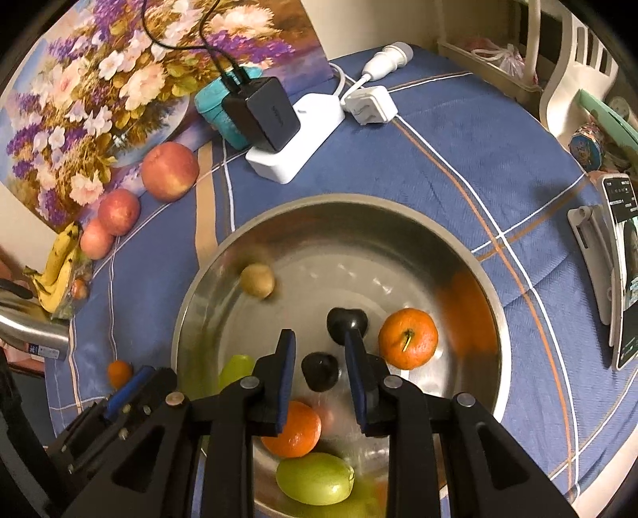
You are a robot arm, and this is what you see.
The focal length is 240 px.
If the photo were read like a map with north at the top, which of the small tan fruit @ (257, 281) or the dark plum @ (320, 371) would be further south?
The dark plum
If you cropped rows off the bottom of the photo one at a time, which of the dark plum @ (320, 371) or the small tan fruit @ (257, 281) would disappear first?
The dark plum
